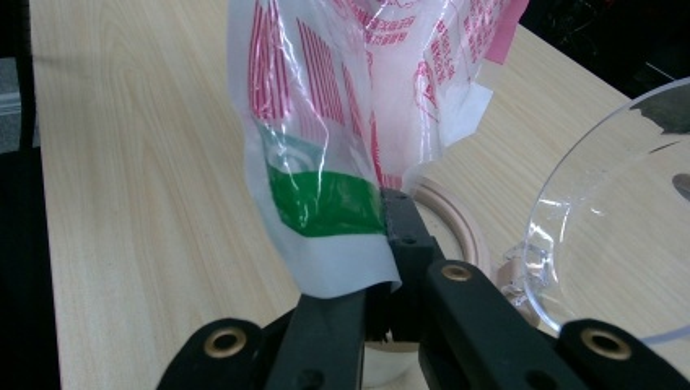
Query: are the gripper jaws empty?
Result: No, they're pinching a plastic bag.
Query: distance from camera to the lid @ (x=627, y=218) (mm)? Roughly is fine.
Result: Roughly 303 millimeters.
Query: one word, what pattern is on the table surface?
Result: Woodgrain
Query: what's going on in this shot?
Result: A black gripper is holding a plastic bag with pink print and a green band over a container on a light wood table, with a clear round plastic piece off to the right.
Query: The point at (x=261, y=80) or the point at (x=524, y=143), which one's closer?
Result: The point at (x=261, y=80).
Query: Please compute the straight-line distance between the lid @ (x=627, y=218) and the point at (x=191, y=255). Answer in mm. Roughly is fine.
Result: Roughly 352 millimeters.
